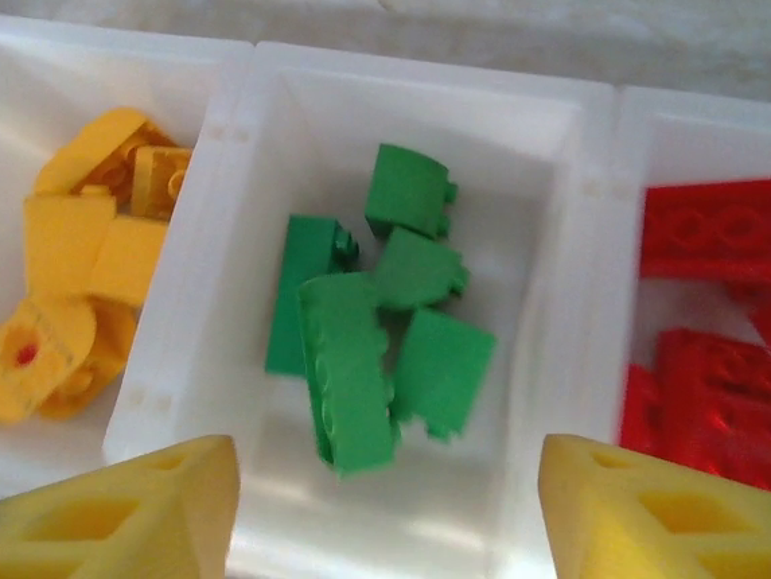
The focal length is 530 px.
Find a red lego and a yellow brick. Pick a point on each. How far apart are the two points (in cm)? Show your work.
Red lego: pixel (731, 232), depth ≈ 17.9 cm
Yellow brick: pixel (121, 275), depth ≈ 20.3 cm
Gap in the image plane ≈ 22.0 cm
Depth gap = 20.3 − 17.9 = 2.4 cm
Total distance = √(gap in the image plane² + depth gap²) = √(22.0² + 2.4²) = 22.1 cm
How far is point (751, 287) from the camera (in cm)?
19.7
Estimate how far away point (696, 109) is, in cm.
15.8
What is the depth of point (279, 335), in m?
0.203
